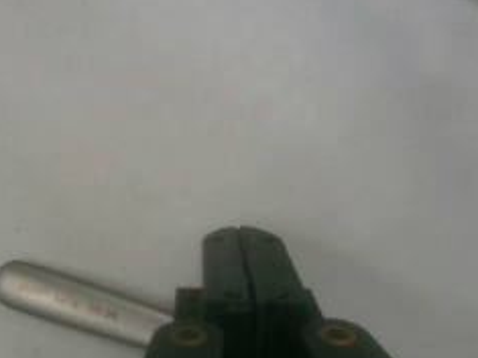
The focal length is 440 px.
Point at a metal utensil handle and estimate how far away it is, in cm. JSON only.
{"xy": [35, 289], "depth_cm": 12.1}
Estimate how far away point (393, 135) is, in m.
0.11
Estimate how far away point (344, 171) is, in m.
0.11
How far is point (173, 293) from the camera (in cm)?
11.4
